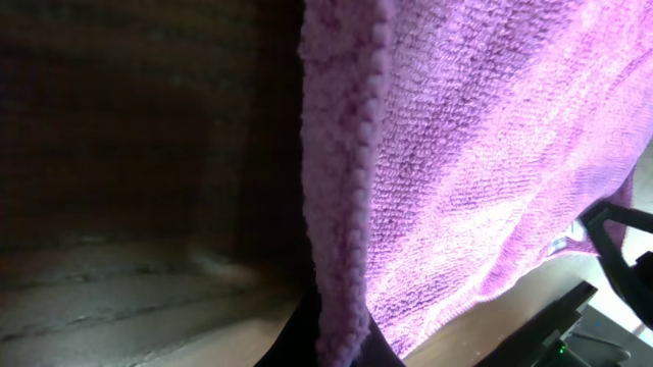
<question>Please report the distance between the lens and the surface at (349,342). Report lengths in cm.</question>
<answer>Around 6.3 centimetres.</answer>
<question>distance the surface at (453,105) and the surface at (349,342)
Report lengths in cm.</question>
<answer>Around 7.0 centimetres.</answer>
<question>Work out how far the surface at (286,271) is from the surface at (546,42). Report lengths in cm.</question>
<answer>Around 11.0 centimetres.</answer>
